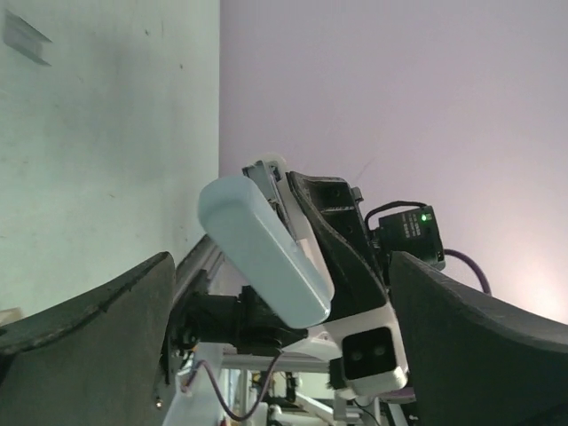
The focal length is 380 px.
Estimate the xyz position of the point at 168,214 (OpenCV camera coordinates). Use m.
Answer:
(-0.130, 0.001, 0.429)

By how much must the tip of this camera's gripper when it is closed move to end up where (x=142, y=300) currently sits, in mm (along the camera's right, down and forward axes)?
(-42, 8, -35)

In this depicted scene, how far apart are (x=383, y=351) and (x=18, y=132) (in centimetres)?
26.6

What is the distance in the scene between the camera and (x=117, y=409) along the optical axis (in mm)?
98

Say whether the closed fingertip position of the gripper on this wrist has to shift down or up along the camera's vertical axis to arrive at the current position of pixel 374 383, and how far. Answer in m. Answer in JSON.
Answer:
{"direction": "down", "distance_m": 0.106}

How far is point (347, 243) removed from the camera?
265 mm

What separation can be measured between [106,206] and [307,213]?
0.150 metres

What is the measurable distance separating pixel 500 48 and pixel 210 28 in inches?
21.60

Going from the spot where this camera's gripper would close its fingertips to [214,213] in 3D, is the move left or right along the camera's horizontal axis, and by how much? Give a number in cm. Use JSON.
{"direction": "left", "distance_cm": 2.1}

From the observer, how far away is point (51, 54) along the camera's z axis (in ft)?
0.682

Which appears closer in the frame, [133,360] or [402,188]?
[133,360]

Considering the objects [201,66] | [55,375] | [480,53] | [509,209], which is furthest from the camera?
[509,209]

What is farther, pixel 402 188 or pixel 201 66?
pixel 402 188

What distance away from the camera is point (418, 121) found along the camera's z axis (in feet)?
2.489

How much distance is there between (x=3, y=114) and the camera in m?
0.174

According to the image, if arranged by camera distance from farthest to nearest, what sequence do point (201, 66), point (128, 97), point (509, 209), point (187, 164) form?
point (509, 209), point (201, 66), point (187, 164), point (128, 97)

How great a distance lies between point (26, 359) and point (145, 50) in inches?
13.15

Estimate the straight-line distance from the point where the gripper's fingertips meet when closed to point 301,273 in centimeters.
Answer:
2.0

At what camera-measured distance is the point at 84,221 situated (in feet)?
0.819

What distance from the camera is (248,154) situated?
0.776m

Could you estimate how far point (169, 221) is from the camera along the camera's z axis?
0.435 m

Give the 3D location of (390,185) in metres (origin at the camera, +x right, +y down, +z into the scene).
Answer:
(0.220, -0.056, 0.786)

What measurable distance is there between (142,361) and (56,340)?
0.046m

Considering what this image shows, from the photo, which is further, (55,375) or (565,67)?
(565,67)

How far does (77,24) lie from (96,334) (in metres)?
0.220

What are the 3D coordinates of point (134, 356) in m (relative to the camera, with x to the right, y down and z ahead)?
(-0.042, 0.041, 0.107)

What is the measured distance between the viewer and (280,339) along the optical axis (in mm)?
474
